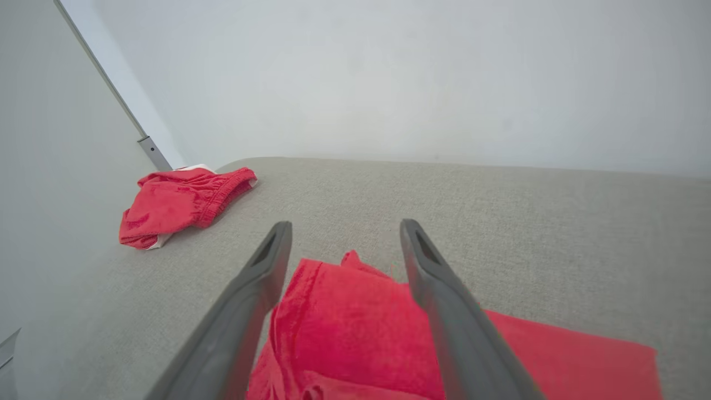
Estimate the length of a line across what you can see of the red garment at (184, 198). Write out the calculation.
Actual size ≈ 19.7 cm
Edges: (122, 221), (253, 173)
Size in pixels = √((253 − 122)² + (221 − 173)²) = 140 px
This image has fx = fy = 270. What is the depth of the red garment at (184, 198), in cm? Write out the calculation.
Depth = focal length × actual size / size in pixels = 270 × 19.7 / 140 = 38.0 cm
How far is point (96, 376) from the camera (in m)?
0.247
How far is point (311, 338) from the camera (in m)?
0.174
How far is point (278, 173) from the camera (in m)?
0.484
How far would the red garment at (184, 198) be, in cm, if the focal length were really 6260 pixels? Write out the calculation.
Depth = focal length × actual size / size in pixels = 6260 × 19.7 / 140 = 880.9 cm
